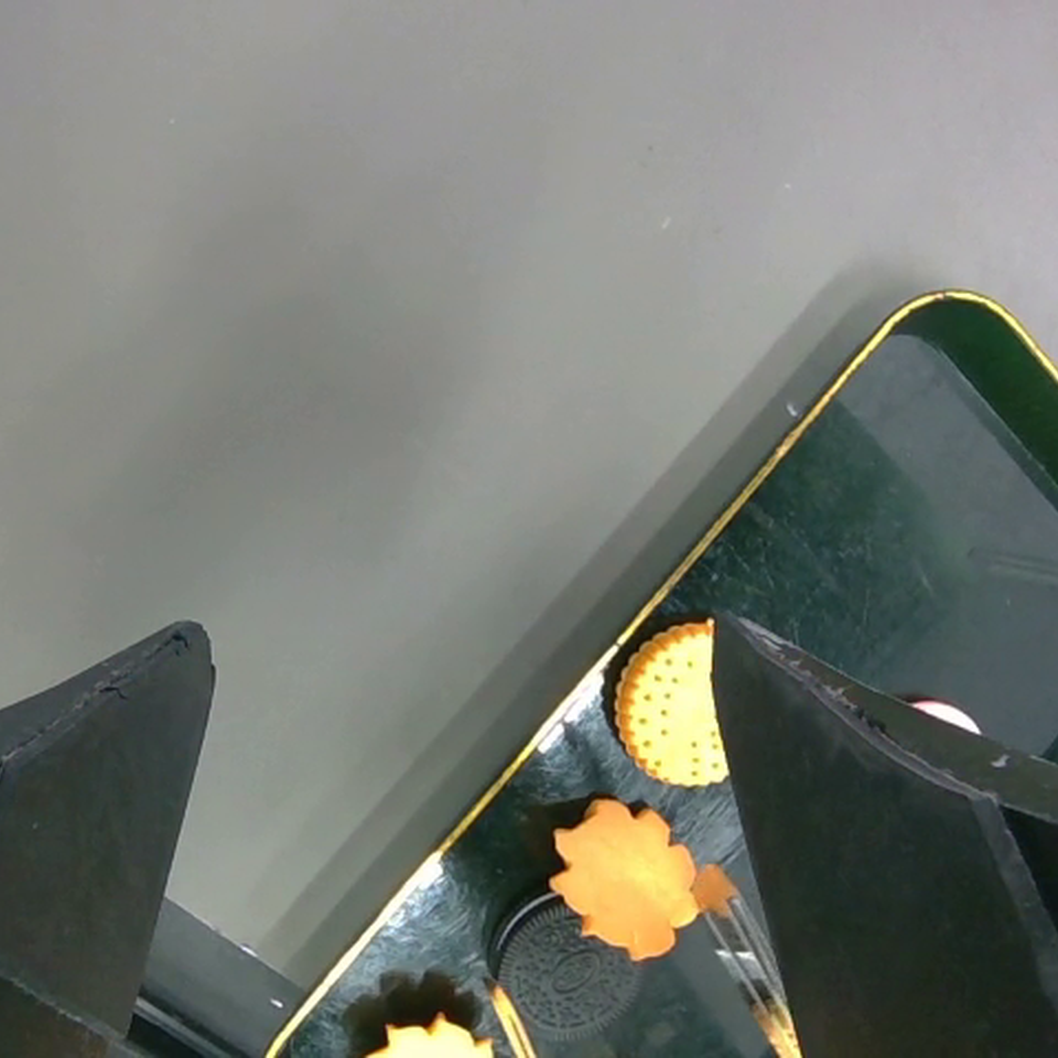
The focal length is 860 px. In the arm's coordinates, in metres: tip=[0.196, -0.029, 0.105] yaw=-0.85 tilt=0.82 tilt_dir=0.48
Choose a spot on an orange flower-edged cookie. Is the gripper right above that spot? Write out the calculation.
Orange flower-edged cookie: at (629, 880)
Where the gripper would land: (380, 572)
Error right in the picture ≈ 0.066 m
Error up in the picture ≈ -0.087 m
Picture right, in the arm's axes = (cos(yaw), sin(yaw)) = (cos(-0.85), sin(-0.85)) = (0.660, -0.751)
Picture up, in the arm's axes = (-sin(yaw), cos(yaw)) = (0.751, 0.660)
Move = error right · picture right + error up · picture up = 0.066 · (0.660, -0.751) + (-0.087) · (0.751, 0.660) = (-0.022, -0.107) m
Target = tip + move = (0.196, -0.029) + (-0.022, -0.107) = (0.174, -0.136) m
Distance to move = √((-0.022)² + (-0.107)²) = 0.109 m
Lined up (within 0.02 m)? 0.109 ≥ 0.02, so no
